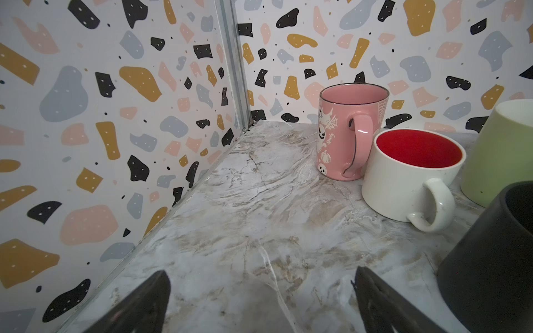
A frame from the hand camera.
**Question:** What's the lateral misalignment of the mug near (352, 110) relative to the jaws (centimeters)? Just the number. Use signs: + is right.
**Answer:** 10.7

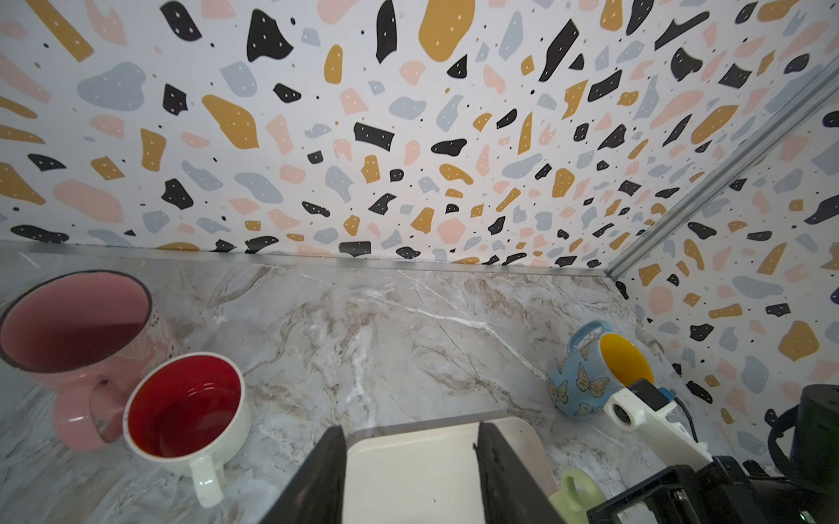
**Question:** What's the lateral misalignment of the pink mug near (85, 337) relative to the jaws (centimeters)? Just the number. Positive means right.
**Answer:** -30.3

